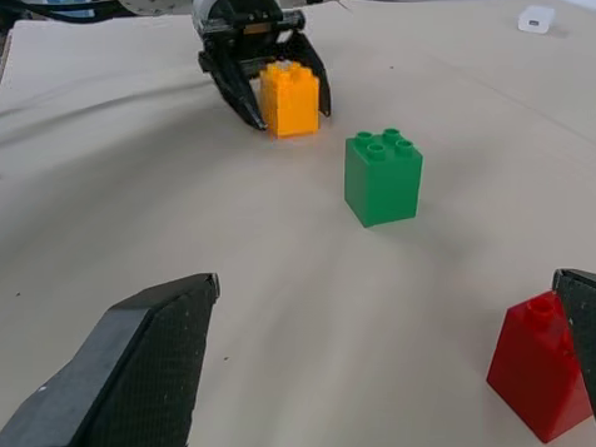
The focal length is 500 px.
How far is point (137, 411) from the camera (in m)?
0.066
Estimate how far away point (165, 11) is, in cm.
38.1
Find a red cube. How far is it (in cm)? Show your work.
Location: (541, 363)
Opposite edges: (514, 305), (552, 439)
Span in pixels = √((552 − 514)² + (439 − 305)²) = 139 px
Physical span ≈ 4.5 cm
Depth = focal length × physical span / span in pixels = 500 × 4.5 / 139 = 16.2 cm
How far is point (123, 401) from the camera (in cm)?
6.3
